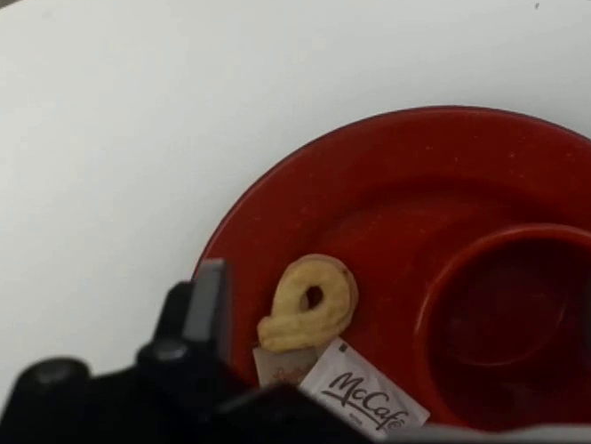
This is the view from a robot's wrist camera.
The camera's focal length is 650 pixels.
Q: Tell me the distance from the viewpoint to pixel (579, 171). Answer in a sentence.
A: That's 30.2 centimetres.
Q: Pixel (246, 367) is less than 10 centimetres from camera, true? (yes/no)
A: No
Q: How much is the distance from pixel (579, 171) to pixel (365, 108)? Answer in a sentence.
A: It's about 10.4 centimetres.
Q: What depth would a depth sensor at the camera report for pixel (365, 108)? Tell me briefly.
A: Roughly 32.8 centimetres.
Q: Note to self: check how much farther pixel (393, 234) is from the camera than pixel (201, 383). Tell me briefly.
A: Around 22.3 centimetres deeper.
